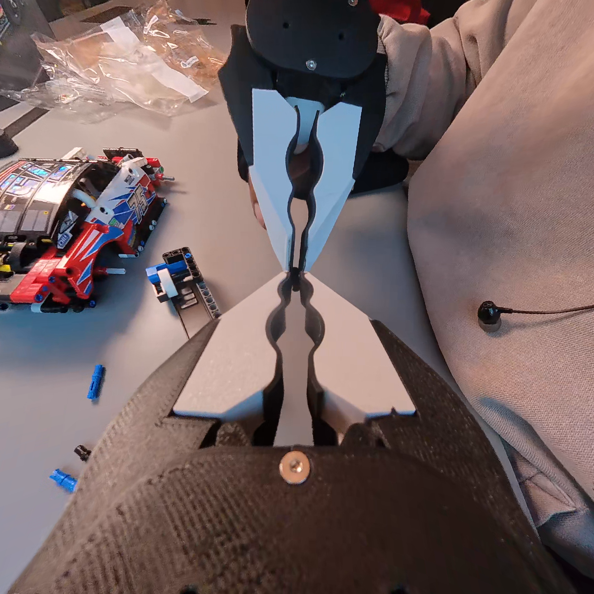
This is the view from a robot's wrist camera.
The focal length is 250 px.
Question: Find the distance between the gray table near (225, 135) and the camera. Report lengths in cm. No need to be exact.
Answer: I'd estimate 41 cm.

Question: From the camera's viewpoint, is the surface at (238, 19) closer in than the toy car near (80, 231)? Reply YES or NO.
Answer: NO

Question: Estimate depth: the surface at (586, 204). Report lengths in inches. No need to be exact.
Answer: Close to 5 in.

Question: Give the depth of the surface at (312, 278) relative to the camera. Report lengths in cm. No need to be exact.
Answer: Its depth is about 12 cm.

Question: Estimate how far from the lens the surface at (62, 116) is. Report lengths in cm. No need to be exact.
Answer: It's 43 cm away.

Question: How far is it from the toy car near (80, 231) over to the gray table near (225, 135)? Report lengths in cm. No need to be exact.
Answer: Just about 29 cm.

